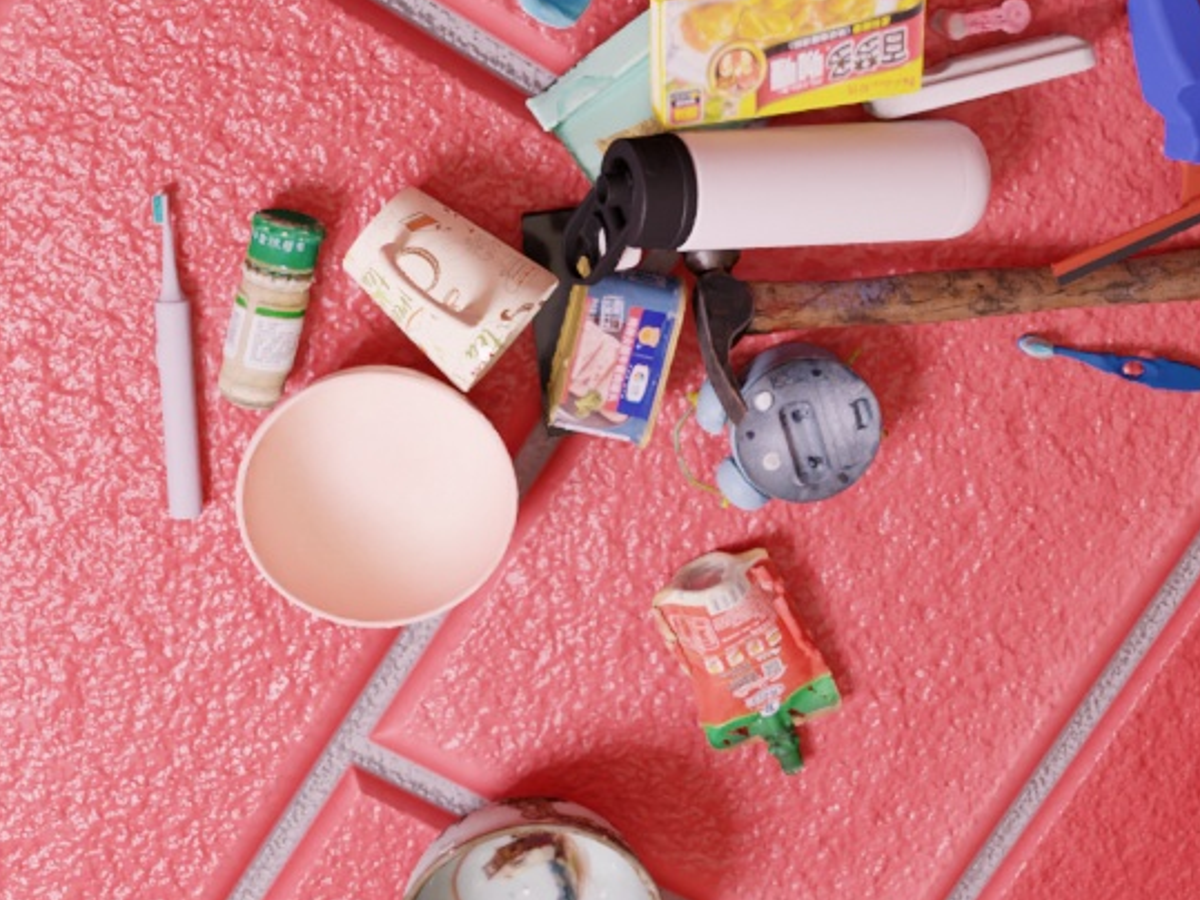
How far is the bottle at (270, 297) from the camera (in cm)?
113.5
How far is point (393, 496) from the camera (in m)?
1.113
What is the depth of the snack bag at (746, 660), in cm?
124.2
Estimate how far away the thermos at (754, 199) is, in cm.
113.9
